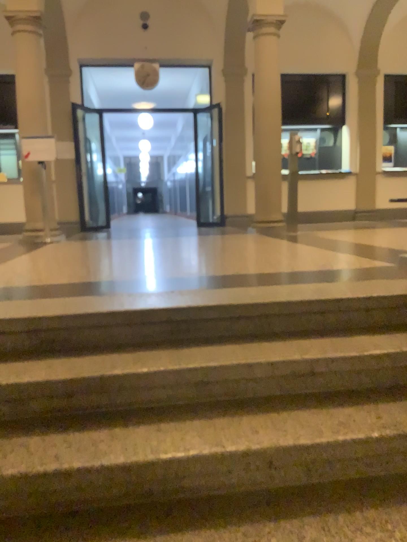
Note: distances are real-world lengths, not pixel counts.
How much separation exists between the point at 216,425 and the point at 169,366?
284 mm

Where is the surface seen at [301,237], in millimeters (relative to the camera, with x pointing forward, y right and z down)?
(4469, 962, -273)

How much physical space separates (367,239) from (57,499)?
338 cm

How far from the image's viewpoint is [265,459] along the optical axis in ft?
4.64

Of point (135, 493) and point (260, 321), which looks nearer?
point (135, 493)

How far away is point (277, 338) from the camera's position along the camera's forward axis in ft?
6.40

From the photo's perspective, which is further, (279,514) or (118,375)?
(118,375)

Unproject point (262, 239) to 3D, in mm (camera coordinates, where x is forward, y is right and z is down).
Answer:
(4461, 588, -252)

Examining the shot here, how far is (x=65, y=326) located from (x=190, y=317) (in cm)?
53

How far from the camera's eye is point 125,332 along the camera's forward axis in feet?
6.46

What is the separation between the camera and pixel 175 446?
1386 millimetres

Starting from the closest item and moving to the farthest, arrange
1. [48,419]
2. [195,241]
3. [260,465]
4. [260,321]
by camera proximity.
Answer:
[260,465], [48,419], [260,321], [195,241]

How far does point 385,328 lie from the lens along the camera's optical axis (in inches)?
79.9

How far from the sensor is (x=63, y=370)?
5.45ft

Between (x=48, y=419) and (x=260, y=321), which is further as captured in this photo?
(x=260, y=321)

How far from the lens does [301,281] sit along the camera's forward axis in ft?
7.60

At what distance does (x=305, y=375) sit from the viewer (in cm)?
177

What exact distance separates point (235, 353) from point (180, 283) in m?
0.73

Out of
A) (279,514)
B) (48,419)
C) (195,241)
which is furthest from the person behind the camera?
(195,241)

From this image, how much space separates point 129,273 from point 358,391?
1.56 m

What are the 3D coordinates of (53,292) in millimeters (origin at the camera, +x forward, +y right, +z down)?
(2318, -759, 138)

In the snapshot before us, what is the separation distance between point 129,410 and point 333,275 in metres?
1.35

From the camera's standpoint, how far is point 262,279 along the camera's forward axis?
7.87ft
